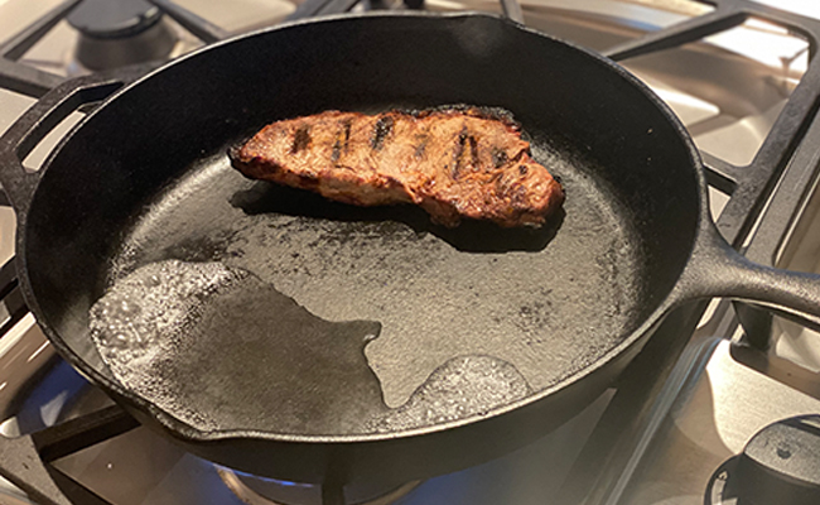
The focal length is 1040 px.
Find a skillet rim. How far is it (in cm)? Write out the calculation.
Location: (389, 436)
Edges: (41, 325), (702, 178)
Apparent span = sqrt((702 - 41)**2 + (325 - 178)**2) = 677 px
Physical span ~ 26.7 cm
Depth = focal length * physical span / apparent span = 1040 * 26.7 / 677 = 41.0 cm
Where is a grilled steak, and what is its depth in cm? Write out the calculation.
Location: (410, 163)
Edges: (234, 150), (559, 183)
Apparent span = sqrt((559 - 234)**2 + (183 - 150)**2) = 327 px
Physical span ~ 17.1 cm
Depth = focal length * physical span / apparent span = 1040 * 17.1 / 327 = 54.4 cm
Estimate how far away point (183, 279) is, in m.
0.52
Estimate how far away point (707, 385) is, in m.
0.47
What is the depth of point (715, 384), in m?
0.47
